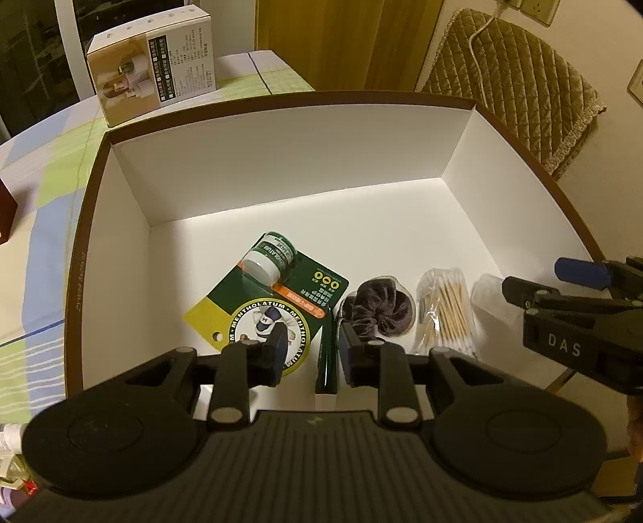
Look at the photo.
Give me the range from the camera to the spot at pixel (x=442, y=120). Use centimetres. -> 26.4 centimeters
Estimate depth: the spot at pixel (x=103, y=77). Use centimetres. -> 28.1 centimeters
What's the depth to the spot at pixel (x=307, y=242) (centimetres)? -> 27.9 centimeters
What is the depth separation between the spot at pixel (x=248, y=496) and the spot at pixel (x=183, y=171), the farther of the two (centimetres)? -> 19.3 centimeters
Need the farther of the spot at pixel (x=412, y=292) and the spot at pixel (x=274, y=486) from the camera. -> The spot at pixel (x=412, y=292)
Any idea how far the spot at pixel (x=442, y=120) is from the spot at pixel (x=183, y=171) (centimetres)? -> 25.3 centimeters
